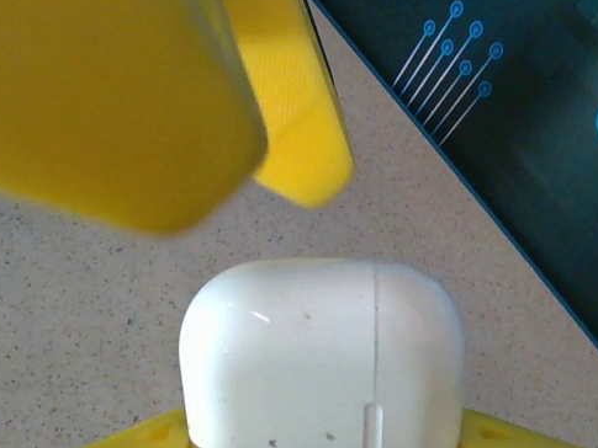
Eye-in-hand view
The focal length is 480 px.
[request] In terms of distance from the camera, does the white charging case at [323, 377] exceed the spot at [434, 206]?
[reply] no
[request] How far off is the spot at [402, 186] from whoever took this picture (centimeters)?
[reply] 55.4 cm
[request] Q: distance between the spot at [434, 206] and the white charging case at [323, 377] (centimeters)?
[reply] 51.3 cm
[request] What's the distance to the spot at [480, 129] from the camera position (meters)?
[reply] 0.591 m
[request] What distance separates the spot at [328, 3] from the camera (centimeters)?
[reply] 75.1 cm
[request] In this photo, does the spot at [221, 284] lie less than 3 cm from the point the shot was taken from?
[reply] no
